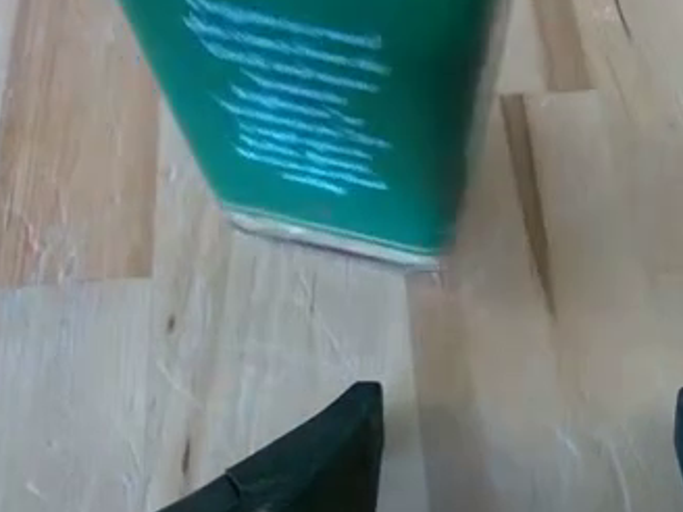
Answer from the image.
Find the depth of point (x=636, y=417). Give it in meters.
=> 0.107 m.
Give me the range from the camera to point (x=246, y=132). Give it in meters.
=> 0.097 m.
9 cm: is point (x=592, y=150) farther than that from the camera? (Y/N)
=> Y.
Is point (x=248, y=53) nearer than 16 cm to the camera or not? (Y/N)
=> Y.
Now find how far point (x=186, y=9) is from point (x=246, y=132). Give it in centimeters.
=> 2.1 cm.
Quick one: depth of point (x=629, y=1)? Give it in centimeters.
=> 14.3 cm.
